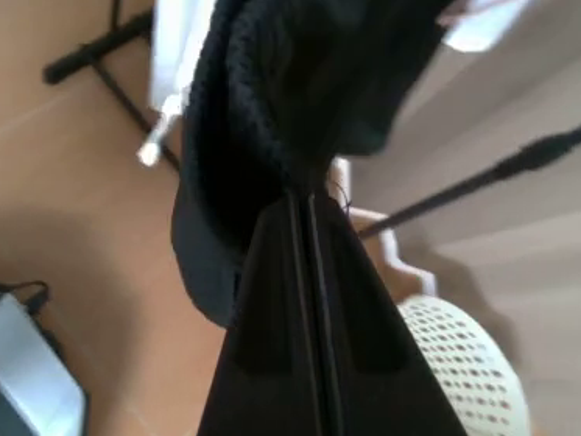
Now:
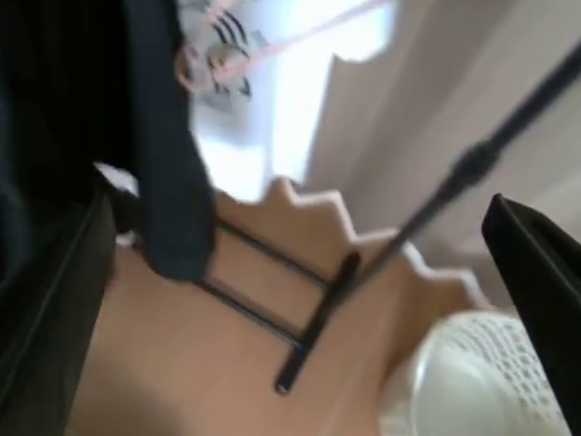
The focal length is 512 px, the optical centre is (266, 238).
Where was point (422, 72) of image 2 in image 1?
[495, 74]
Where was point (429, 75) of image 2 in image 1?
[499, 79]
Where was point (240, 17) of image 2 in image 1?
out of view
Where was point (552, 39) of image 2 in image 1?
out of view
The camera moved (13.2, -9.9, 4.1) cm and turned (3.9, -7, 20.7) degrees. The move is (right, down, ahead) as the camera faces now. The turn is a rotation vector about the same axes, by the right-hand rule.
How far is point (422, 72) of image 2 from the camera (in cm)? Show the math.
Same point in image 1: (495, 74)
Lens distortion: small
With the camera's turn undone = (495, 74) rotated by (-3.9, 7, -20.7) degrees = (495, 20)
Disparity in x = 495 - 422 = 73 px
Pixels from centre = 495 - 266 = 229 px
Depth = (focal length * move right - pixels from centre * move ahead) / disparity = (512 * 13.2 - 229 * 4.1) / 73 = (6758.4 - 938.9) / 73 = 5819.5 / 73 = 79.7 cm
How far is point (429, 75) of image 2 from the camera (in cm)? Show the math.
Same point in image 1: (499, 79)
Lens distortion: small
With the camera's turn undone = (499, 79) rotated by (-3.9, 7, -20.7) degrees = (501, 23)
Disparity in x = 501 - 429 = 72 px
Pixels from centre = 501 - 266 = 235 px
Depth = (focal length * move right - pixels from centre * move ahead) / disparity = (512 * 13.2 - 235 * 4.1) / 72 = (6758.4 - 963.5) / 72 = 5794.9 / 72 = 80.5 cm
